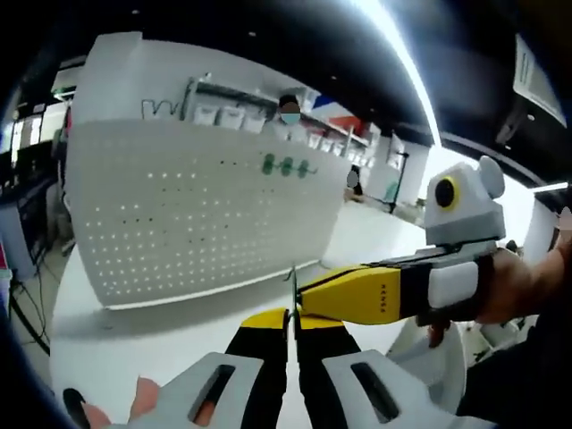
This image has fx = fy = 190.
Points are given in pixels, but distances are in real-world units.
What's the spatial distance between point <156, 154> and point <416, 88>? roughly 3.14m
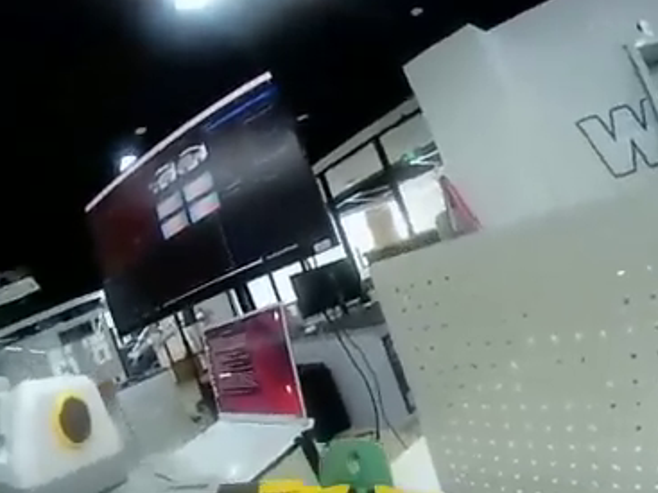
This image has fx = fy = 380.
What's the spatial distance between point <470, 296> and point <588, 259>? roughly 0.13m
